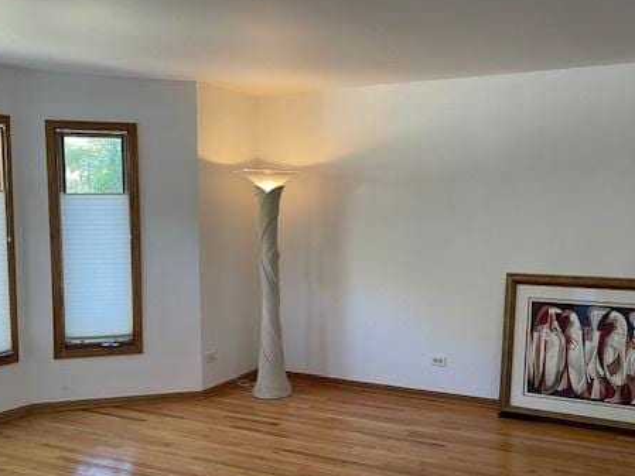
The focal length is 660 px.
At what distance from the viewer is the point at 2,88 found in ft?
15.4

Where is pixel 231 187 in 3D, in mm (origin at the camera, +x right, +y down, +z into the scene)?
(-697, -412, 5492)

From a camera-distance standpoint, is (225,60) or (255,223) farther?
(255,223)

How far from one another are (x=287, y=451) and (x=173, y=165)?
7.52 ft

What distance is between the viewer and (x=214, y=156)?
17.4 feet

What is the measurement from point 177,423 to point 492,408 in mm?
2275

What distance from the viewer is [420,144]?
16.6ft

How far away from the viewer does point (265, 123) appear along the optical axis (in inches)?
227

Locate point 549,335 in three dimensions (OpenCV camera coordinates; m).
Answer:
(1.63, 0.69, 4.56)

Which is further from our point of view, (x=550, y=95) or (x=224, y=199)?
(x=224, y=199)

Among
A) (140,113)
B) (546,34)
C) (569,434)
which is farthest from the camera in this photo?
(140,113)

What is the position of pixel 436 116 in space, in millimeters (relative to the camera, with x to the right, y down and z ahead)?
(894, -913, 4972)

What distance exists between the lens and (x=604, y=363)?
14.3ft

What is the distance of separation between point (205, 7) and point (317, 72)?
1.58 meters

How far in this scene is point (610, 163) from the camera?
4.37 metres

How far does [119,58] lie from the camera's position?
4.30 m

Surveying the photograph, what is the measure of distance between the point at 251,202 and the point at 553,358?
109 inches

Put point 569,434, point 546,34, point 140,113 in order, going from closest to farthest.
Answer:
point 546,34
point 569,434
point 140,113

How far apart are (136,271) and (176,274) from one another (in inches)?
11.3

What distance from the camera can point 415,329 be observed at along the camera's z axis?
5.16 meters

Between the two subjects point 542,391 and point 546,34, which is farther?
point 542,391

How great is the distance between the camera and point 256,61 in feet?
14.2

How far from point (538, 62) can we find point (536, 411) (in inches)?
93.5
